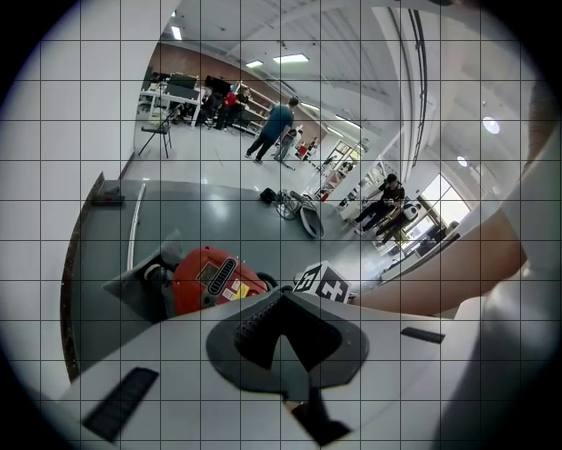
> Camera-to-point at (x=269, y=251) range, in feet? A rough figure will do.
approximately 3 feet
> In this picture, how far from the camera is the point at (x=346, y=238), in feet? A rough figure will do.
approximately 7 feet
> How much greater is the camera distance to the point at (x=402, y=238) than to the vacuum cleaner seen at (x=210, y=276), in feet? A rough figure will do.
approximately 10 feet
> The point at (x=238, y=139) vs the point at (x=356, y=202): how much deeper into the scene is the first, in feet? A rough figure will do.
approximately 4 feet
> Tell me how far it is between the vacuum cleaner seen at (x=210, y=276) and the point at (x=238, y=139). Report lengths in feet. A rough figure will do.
approximately 16 feet
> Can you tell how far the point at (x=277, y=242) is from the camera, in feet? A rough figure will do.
approximately 4 feet
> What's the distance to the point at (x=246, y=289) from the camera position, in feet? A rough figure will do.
approximately 1 foot
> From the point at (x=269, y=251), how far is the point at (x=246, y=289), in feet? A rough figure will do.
approximately 2 feet
